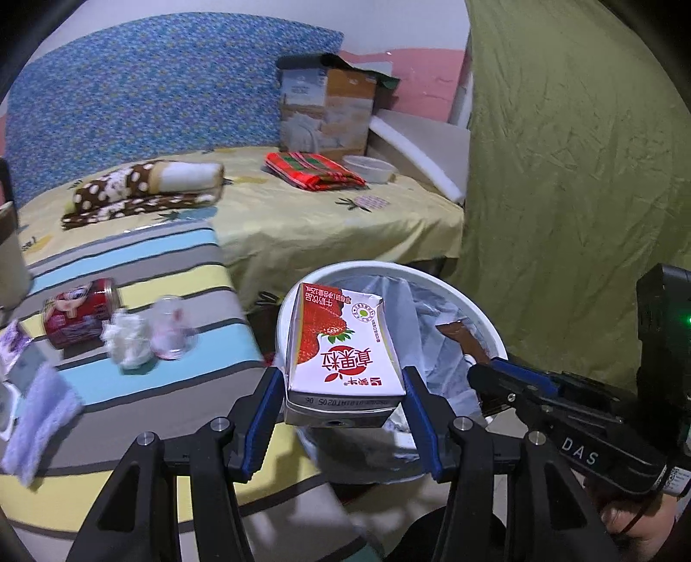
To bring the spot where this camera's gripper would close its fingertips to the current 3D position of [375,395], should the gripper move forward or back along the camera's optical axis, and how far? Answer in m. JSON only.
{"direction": "back", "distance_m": 0.029}

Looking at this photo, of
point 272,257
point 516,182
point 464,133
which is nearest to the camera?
point 272,257

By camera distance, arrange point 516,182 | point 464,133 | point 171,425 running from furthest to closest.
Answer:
point 464,133 > point 516,182 > point 171,425

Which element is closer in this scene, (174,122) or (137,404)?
(137,404)

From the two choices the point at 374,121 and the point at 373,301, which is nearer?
the point at 373,301

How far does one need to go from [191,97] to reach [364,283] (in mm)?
1323

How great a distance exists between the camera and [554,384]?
0.425 ft

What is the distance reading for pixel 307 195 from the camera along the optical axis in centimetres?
73.2

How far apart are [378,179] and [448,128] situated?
37.7 cm

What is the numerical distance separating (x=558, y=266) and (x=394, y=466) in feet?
3.04

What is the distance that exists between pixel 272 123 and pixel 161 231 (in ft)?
4.07

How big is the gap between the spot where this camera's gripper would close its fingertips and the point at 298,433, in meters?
0.08

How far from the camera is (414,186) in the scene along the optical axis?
3.413ft

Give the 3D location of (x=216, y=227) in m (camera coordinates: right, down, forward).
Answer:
(-0.270, -0.161, 0.509)

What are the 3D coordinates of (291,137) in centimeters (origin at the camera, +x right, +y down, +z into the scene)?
(-25.9, -84.1, 115.0)

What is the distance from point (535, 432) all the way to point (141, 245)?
1.426 feet

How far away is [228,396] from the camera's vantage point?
17.4 centimetres

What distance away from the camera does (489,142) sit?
731mm

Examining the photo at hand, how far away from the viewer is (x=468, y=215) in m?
0.89

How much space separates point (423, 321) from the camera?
36.0 centimetres

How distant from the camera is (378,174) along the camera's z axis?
1009 millimetres

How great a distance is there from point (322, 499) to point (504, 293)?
3.235 feet

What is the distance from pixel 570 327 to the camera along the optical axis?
727mm

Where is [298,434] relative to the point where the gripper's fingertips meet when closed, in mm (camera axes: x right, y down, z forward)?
(-30, 57, 38)

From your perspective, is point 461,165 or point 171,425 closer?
point 171,425

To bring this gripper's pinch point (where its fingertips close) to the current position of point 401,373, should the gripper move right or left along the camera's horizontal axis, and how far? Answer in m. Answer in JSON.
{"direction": "right", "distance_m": 0.027}

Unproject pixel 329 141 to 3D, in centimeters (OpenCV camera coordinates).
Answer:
(-5.8, -73.2, 104.5)
